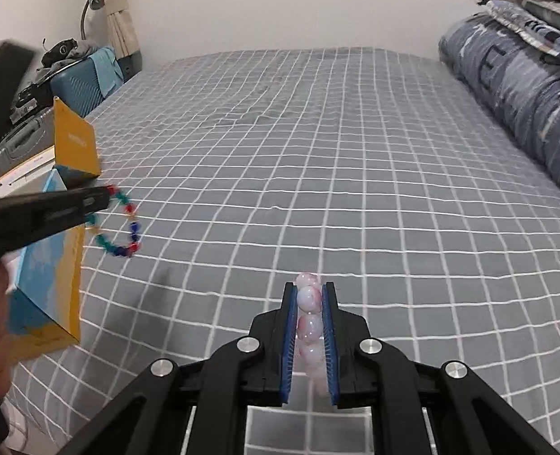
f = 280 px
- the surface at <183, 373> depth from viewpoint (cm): 6.8
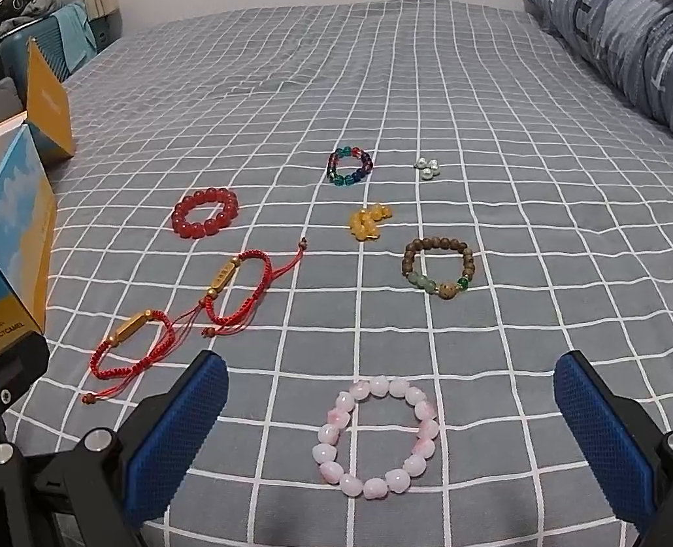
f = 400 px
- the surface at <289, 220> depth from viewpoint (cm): 35.9
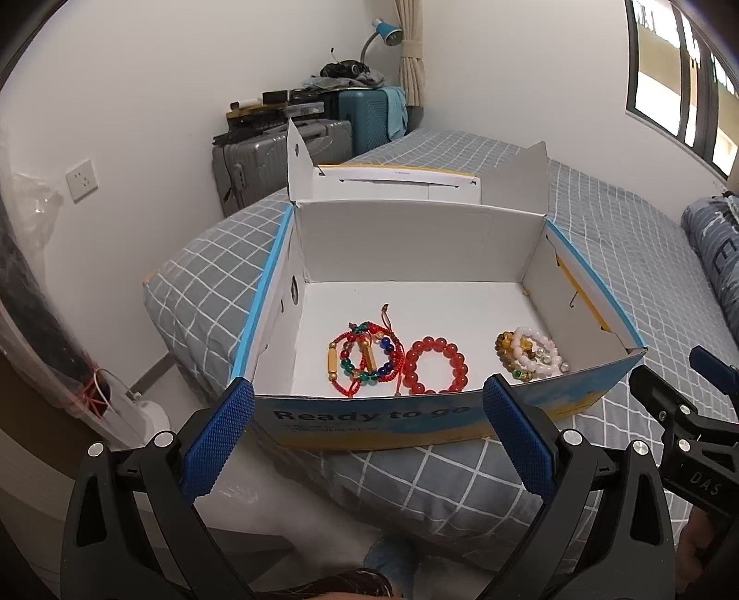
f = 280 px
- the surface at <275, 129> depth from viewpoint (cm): 72.0
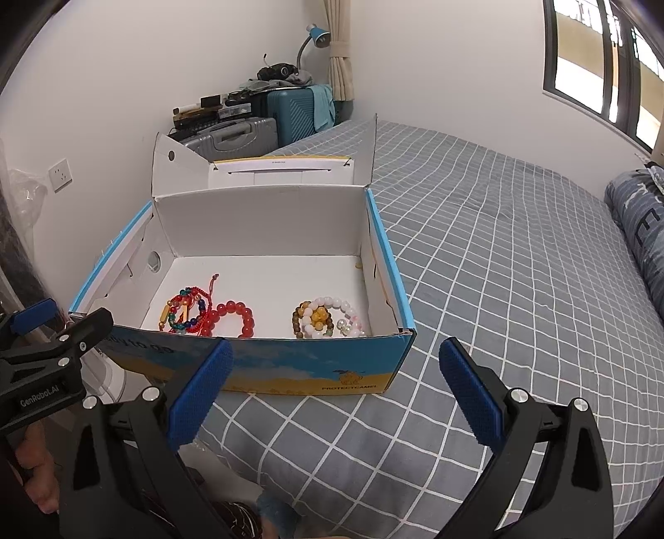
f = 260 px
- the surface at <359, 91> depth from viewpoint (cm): 112.9
